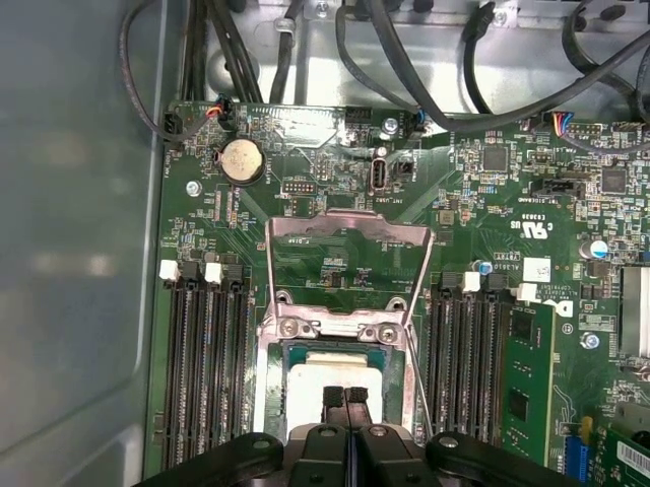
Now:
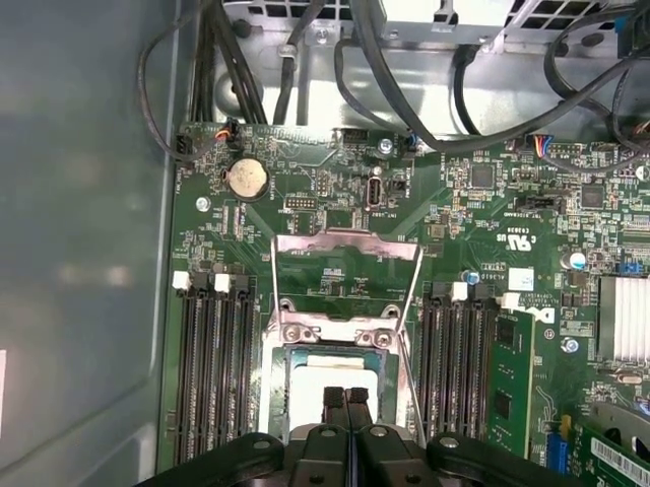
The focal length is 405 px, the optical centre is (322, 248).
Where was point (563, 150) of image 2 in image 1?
[582, 131]
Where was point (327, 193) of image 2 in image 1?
[327, 176]
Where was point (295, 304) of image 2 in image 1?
[292, 297]
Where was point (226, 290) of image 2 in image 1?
[218, 281]
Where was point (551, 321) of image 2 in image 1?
[570, 314]
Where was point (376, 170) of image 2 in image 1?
[380, 151]
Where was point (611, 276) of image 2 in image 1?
[635, 266]
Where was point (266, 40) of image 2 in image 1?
[262, 14]
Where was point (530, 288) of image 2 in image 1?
[547, 279]
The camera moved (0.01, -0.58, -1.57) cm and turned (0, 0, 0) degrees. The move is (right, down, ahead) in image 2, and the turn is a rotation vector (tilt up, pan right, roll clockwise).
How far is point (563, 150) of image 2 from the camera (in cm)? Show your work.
Same point in image 1: (582, 131)
Lens distortion: small
With the camera's turn undone = (582, 131) rotated by (0, 0, 0) degrees = (582, 131)
Shift in x = 582 − 563 = 19 px
Pixels from centre = 582 − 322 = 260 px
Depth = (focal length × move right − pixels from centre × move ahead) / shift = (405 × 0.01 − 260 × (-1.57)) / 19 = (4.05 − (-408.2)) / 19 = 412.25 / 19 = 21.7 cm
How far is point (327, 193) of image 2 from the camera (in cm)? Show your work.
Same point in image 1: (327, 176)
Lens distortion: small
With the camera's turn undone = (327, 176) rotated by (0, 0, 0) degrees = (327, 176)
Shift in y = 176 − 193 = -17 px
Pixels from centre = 176 − 248 = -72 px
Depth = (focal length × move down − pixels from centre × move ahead) / shift = (405 × (-0.58) − (-72) × (-1.57)) / (-17) = (-234.9 − 113.04) / (-17) = -347.94 / (-17) = 20.5 cm
